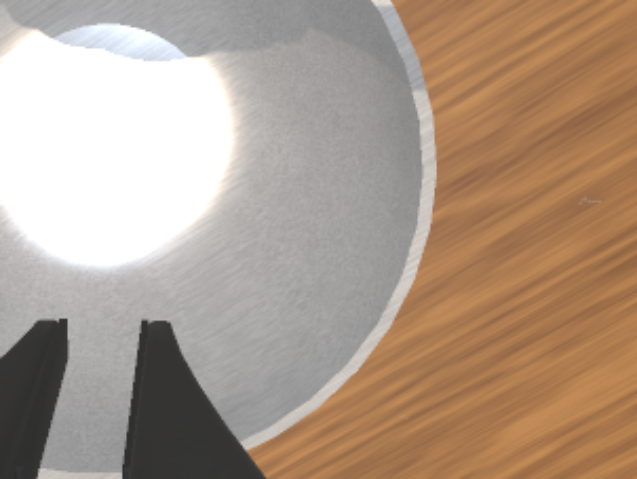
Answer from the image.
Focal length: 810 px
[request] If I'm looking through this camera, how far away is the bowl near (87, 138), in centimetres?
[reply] 21.0 centimetres from the camera.
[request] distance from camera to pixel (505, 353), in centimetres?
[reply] It's 26.4 centimetres away.
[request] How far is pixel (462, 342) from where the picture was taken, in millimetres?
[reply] Pixel (462, 342) sits about 260 millimetres away.
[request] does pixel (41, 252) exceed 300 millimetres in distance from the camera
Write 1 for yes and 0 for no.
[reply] 0
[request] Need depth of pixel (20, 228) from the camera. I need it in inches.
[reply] About 8.5 inches from the camera.
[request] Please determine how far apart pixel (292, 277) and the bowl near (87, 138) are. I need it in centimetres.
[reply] About 6.5 centimetres, straight-line.
